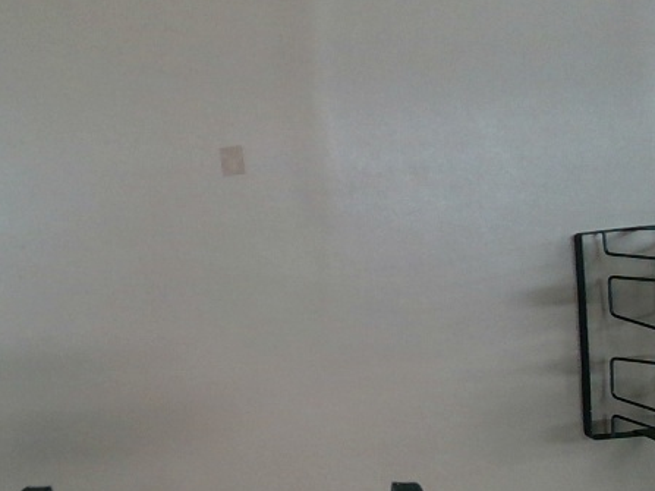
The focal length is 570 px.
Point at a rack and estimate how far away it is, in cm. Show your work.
Location: (648, 326)
Edges: (649, 226), (649, 437)
Size in pixels = 437 - 226 = 211 px
True size ≈ 22.9 cm
Depth = focal length · true size / size in pixels = 570 · 22.9 / 211 = 61.9 cm
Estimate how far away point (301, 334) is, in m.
0.605
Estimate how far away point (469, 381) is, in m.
0.613
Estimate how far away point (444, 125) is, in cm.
59.7
